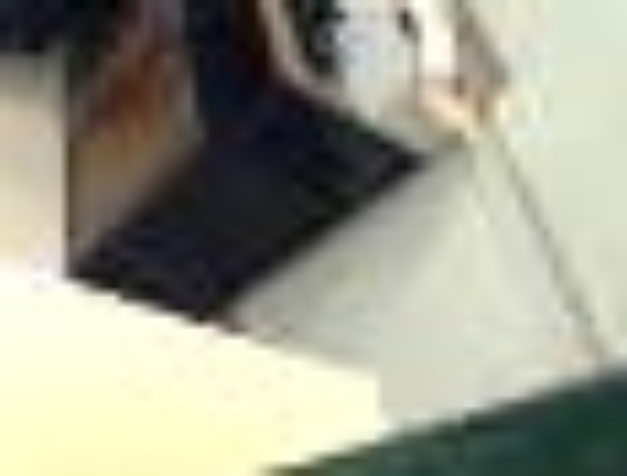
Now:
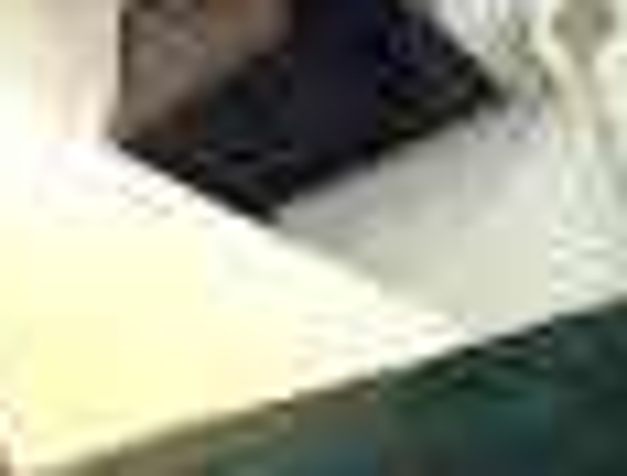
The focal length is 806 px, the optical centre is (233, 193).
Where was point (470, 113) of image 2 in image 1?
[388, 186]
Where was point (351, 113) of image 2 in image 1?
[277, 205]
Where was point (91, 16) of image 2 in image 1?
[32, 155]
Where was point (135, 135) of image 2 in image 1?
[86, 259]
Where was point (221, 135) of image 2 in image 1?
[163, 243]
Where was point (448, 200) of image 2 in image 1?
[380, 271]
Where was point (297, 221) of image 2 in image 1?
[246, 317]
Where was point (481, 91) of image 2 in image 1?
[395, 165]
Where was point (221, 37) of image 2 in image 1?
[150, 154]
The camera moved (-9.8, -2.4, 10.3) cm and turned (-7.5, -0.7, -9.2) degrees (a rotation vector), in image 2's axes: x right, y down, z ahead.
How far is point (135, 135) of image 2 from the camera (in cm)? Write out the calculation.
In image 1: (86, 259)
Lens distortion: small
With the camera's turn undone = (86, 259) rotated by (7.5, 0.7, 9.2) degrees = (96, 130)
Parallax in x = 96 - 135 = -39 px
Pixels from centre = 96 - 233 = -137 px
Depth = (focal length · move right - pixels from centre · move ahead) / parallax = (806 · (-9.8) - (-137) · 10.3) / (-39) = (-7898.8 - (-1411.1)) / (-39) = -6487.7 / (-39) = 166.4 cm
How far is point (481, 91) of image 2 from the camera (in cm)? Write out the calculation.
In image 1: (395, 165)
Lens distortion: small
With the camera's turn undone = (395, 165) rotated by (7.5, 0.7, 9.2) degrees = (418, 86)
Parallax in x = 418 - 481 = -63 px
Pixels from centre = 418 - 233 = 185 px
Depth = (focal length · move right - pixels from centre · move ahead) / parallax = (806 · (-9.8) - 185 · 10.3) / (-63) = (-7898.8 - 1905.5) / (-63) = -9804.3 / (-63) = 155.6 cm
